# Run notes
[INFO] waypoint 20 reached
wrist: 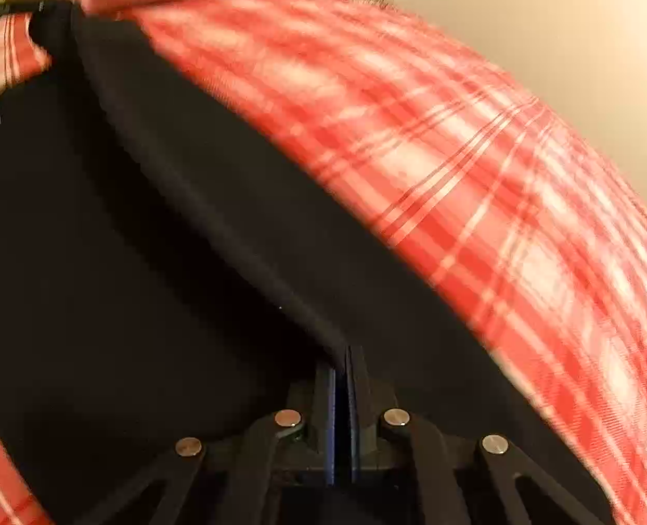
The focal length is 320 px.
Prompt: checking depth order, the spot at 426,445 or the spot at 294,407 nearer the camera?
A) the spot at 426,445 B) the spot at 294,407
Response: A

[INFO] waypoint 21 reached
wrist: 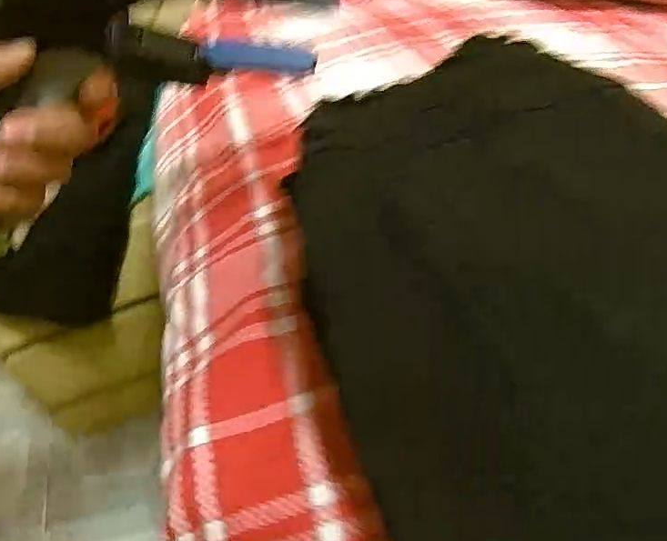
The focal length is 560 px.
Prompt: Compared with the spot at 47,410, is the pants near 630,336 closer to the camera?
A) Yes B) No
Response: A

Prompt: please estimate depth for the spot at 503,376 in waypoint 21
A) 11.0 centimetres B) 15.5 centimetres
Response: B

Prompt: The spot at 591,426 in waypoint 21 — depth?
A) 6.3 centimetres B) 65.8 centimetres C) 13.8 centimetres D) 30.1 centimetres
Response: C

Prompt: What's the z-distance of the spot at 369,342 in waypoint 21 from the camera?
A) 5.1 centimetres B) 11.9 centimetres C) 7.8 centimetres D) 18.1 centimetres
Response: D

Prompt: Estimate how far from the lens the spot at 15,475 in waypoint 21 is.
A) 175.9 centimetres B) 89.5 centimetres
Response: B

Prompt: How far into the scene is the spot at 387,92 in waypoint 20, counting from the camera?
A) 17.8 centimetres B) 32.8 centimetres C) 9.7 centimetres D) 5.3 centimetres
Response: B

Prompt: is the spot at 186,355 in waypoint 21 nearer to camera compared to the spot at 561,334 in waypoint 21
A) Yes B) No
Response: B

